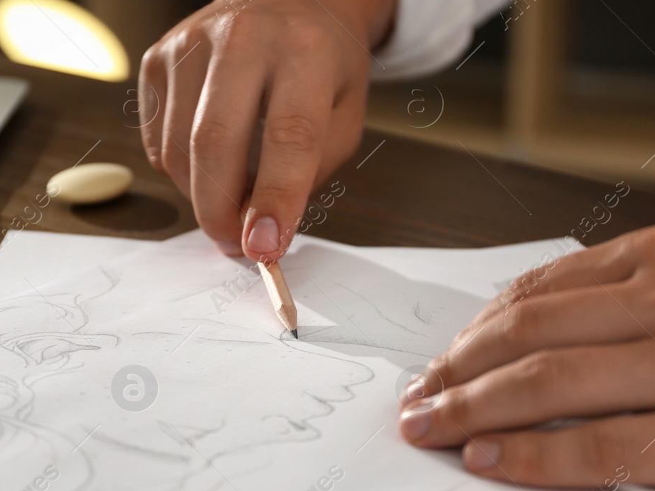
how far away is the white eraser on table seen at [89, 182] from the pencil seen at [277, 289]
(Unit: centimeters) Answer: 10.6 cm or so.
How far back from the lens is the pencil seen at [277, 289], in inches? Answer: Estimated at 16.9 in.
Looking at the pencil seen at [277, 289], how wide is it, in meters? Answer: Looks like 0.007 m.
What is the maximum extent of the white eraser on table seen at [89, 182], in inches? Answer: Somewhere around 1.3 in.
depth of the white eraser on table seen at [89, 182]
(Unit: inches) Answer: Around 19.7 in.
